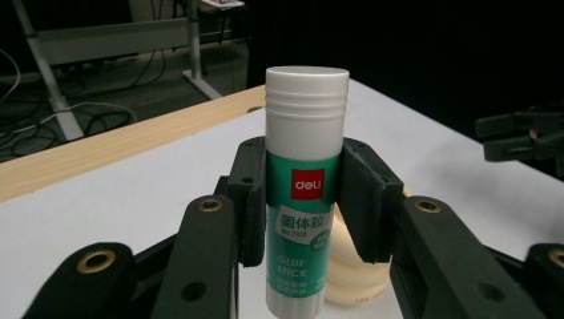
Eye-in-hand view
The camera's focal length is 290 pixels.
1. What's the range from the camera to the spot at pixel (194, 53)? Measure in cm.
About 165.4cm.
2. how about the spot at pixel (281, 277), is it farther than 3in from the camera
Yes.
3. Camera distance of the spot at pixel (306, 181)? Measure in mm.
About 97mm.
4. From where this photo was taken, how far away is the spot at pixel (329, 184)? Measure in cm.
About 10.1cm.
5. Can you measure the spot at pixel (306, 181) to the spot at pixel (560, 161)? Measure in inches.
About 12.9in.
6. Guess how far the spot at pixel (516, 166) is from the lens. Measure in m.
About 0.471m.
